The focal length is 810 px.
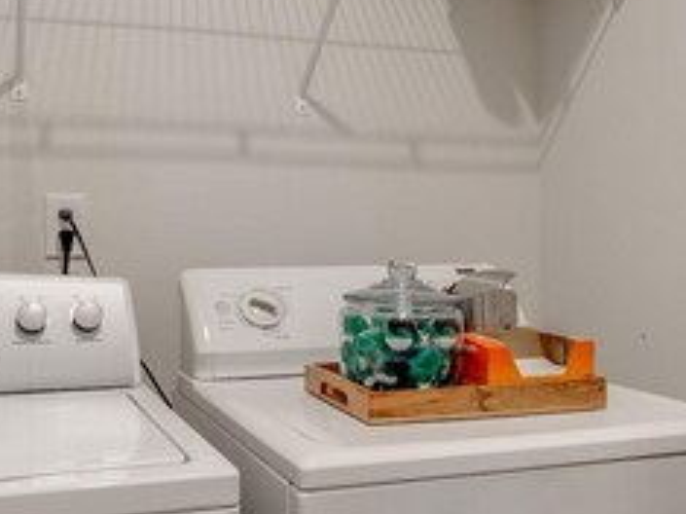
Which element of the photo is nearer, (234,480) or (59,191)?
(234,480)

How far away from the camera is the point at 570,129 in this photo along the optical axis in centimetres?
193

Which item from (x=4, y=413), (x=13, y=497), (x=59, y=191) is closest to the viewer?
(x=13, y=497)

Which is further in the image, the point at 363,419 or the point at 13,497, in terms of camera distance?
the point at 363,419

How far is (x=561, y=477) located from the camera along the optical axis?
3.29ft

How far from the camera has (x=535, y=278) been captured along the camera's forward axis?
203 centimetres

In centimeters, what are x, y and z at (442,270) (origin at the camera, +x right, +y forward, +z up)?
(18, 160, -2)

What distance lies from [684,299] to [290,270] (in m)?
0.75

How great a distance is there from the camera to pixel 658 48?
1677 mm

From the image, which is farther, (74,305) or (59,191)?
(59,191)

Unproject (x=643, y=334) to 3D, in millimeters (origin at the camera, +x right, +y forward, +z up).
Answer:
(588, 1741, -155)

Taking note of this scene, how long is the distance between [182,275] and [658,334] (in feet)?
3.09

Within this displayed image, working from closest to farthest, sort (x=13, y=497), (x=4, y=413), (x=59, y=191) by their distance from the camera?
(x=13, y=497)
(x=4, y=413)
(x=59, y=191)

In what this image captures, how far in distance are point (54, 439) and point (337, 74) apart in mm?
1128

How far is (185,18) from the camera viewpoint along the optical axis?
5.41 ft

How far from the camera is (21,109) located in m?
1.51

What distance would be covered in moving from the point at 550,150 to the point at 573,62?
0.21 m

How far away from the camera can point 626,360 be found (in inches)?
70.3

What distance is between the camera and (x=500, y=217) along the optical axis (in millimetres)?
1989

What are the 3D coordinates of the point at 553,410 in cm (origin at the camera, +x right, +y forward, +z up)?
(28, 116, -21)

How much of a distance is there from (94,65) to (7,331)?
640 millimetres

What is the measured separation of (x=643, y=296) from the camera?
1737 millimetres

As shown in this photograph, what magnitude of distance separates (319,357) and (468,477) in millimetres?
507
